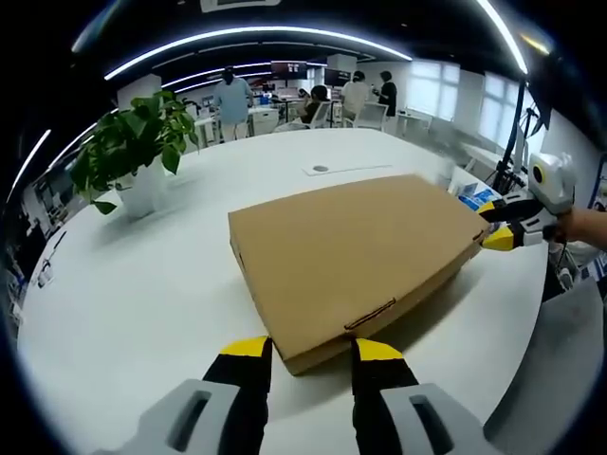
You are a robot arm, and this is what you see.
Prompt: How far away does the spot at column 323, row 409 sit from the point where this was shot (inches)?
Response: 5.4 inches

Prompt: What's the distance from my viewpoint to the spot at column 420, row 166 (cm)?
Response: 59.4 centimeters

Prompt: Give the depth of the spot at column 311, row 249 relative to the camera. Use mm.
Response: 150 millimeters

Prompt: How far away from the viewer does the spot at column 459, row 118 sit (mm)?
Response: 2732 millimeters

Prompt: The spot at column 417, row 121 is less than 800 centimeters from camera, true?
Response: yes

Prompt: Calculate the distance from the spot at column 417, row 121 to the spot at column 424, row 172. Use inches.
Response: 171.3 inches

